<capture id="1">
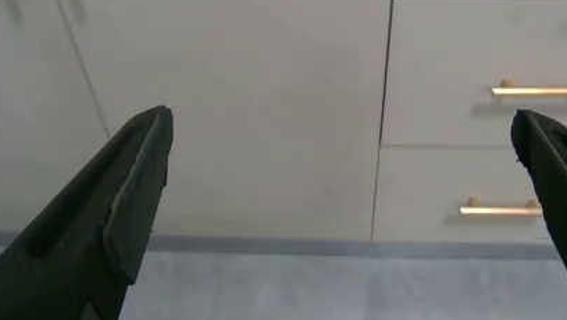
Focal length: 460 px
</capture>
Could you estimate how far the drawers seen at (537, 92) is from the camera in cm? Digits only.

47.3

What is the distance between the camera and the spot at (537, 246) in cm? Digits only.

71.5

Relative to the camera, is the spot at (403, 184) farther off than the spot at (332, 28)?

Yep.

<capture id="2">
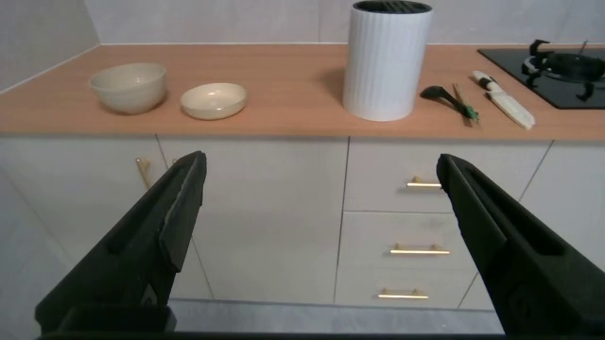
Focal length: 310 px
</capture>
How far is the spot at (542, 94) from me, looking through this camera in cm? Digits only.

61.4

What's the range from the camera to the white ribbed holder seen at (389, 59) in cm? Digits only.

47.2

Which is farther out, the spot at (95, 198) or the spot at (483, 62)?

spot at (483, 62)

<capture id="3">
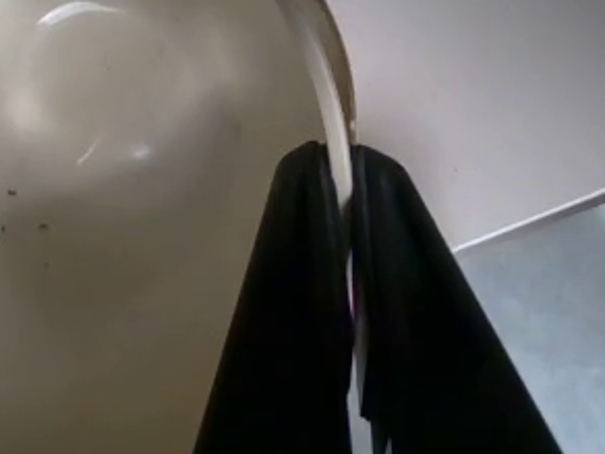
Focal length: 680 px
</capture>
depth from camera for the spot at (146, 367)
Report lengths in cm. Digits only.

18.2

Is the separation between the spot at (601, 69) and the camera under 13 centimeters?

Nope.

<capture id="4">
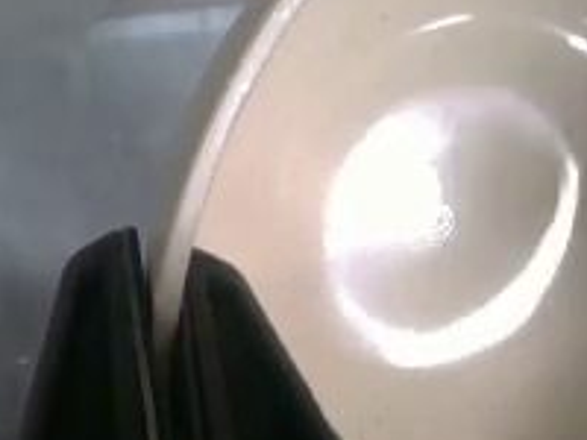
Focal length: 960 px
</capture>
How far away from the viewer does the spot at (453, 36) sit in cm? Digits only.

16.3

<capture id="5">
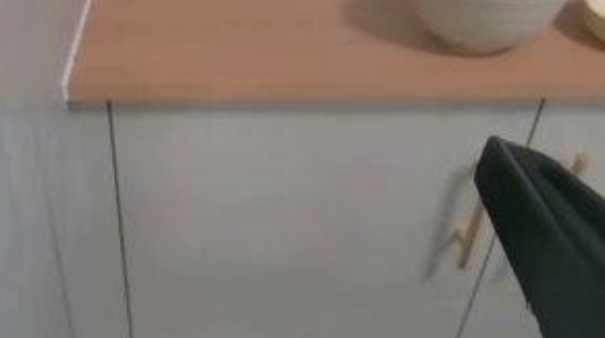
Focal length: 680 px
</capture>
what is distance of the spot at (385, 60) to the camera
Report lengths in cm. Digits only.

65.1

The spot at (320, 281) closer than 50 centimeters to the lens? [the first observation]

Nope.

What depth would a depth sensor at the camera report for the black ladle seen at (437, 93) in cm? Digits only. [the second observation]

58.9

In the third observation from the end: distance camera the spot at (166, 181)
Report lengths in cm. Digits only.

19.1

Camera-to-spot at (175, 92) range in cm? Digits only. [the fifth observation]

57.9

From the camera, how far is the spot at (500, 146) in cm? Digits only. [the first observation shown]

54.5

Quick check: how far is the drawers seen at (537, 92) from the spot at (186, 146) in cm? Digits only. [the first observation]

41.9

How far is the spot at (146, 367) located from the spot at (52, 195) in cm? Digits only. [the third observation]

5.8

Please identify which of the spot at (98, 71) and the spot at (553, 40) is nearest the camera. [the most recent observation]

spot at (98, 71)

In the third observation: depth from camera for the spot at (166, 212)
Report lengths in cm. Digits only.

19.2

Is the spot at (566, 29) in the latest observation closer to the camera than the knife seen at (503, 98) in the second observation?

Nope.

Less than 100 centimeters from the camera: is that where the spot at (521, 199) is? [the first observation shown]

Yep.

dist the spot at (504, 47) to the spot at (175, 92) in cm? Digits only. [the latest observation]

29.7

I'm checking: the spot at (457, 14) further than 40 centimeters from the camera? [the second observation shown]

Yep.

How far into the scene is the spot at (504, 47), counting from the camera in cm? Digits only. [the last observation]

64.9

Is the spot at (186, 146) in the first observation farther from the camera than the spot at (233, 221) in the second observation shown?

Nope.

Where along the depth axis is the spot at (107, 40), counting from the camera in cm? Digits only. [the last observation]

62.3

